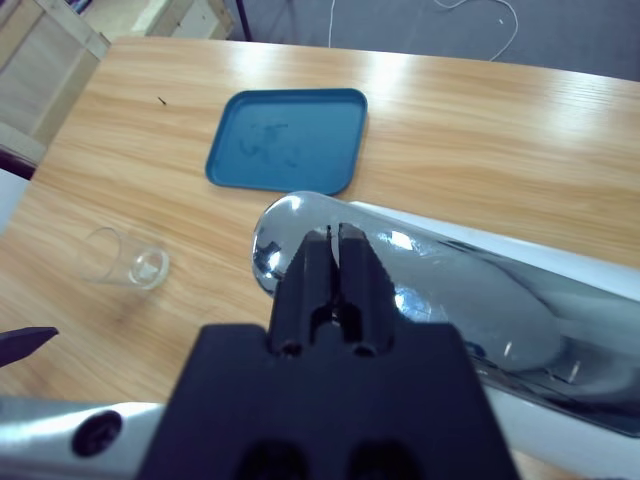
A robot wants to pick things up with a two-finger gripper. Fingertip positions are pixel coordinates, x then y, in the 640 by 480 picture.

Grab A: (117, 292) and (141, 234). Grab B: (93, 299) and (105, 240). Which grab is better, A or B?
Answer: A

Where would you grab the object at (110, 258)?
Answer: [[116, 291], [137, 232]]

